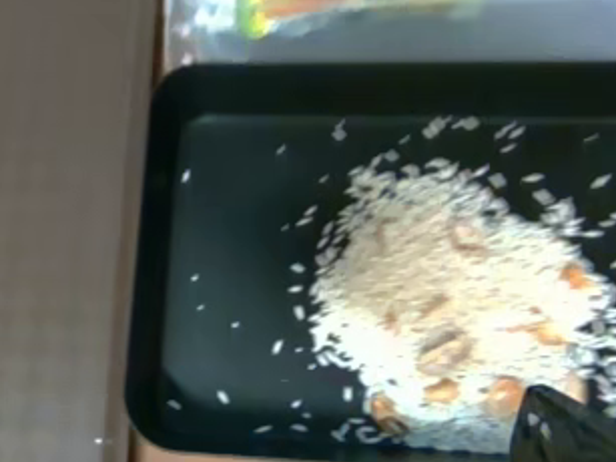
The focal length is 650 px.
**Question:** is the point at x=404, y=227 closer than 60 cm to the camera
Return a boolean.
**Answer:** true

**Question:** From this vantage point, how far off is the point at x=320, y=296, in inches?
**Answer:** Around 12.9 in.

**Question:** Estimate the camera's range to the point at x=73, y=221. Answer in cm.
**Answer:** It's about 33.1 cm away.

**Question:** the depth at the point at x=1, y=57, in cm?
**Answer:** I'd say 36.0 cm.

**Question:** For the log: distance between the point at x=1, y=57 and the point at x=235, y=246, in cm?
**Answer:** 18.5 cm or so.

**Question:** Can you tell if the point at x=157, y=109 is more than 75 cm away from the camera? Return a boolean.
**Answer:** false

